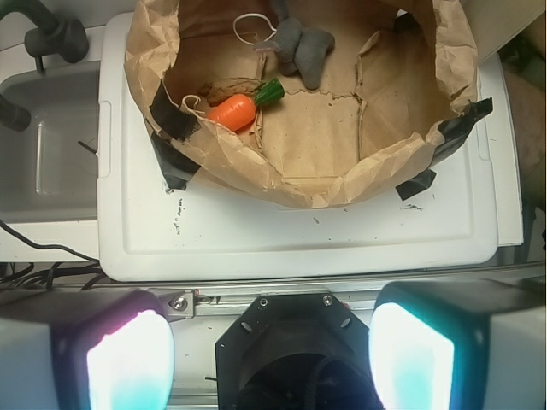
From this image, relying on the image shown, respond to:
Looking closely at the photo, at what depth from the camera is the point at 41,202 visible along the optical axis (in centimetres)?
36.9

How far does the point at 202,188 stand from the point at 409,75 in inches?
9.46

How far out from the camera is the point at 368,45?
268mm

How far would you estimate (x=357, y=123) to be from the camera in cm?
28.7

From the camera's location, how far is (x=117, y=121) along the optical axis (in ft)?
0.96

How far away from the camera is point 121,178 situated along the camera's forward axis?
0.954 ft

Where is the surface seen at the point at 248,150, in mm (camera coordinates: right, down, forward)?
(-7, -34, 162)

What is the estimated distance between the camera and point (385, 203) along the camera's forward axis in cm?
28.3

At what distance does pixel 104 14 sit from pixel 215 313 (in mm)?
357

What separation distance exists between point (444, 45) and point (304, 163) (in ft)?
0.49

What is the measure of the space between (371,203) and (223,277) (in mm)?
166

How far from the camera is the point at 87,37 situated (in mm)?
318

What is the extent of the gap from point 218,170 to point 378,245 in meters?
0.19

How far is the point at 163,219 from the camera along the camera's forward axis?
0.29 meters

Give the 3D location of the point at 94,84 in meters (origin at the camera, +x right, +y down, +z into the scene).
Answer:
(-0.209, -0.158, 0.341)

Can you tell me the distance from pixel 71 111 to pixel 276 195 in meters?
0.37

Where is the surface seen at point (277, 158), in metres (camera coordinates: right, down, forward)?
(0.018, -0.051, 0.286)

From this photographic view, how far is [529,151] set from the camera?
286 mm
